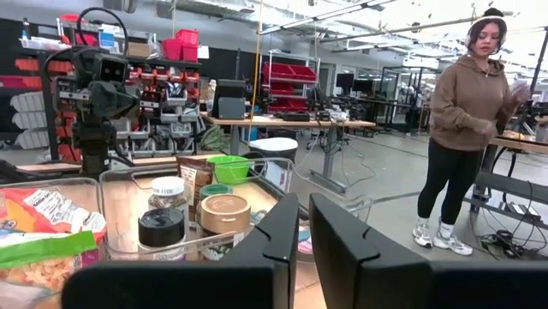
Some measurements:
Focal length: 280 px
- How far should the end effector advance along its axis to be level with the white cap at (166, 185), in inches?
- 9.7 in
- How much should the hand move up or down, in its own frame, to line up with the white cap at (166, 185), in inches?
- Down 4.6 in
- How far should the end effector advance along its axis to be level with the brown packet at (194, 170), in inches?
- 12.5 in
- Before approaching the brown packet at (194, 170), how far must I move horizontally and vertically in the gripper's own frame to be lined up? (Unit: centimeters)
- Left 14.3 cm; down 12.4 cm
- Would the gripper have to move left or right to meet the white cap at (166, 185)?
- Left
